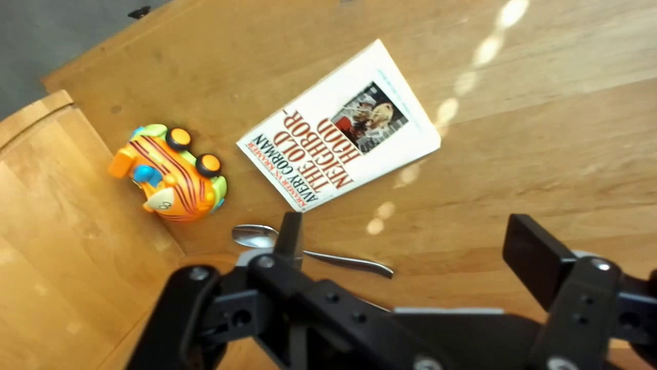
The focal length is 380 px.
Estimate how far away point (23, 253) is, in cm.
39.5
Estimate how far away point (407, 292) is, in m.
0.468
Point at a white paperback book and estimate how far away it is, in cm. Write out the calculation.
Pixel: (354, 129)
Edge pixels: (307, 90), (370, 180)
Apparent size = sqrt((370 - 307)^2 + (180 - 90)^2) = 110 px
Actual size: about 10.8 cm
Depth = focal length * actual size / apparent size = 380 * 10.8 / 110 = 37.3 cm
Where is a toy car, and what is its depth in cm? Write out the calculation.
Pixel: (181, 183)
Edge pixels: (130, 138), (213, 211)
Apparent size = sqrt((213 - 130)^2 + (211 - 138)^2) = 111 px
Actual size: about 11.9 cm
Depth = focal length * actual size / apparent size = 380 * 11.9 / 111 = 40.7 cm
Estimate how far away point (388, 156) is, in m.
0.357
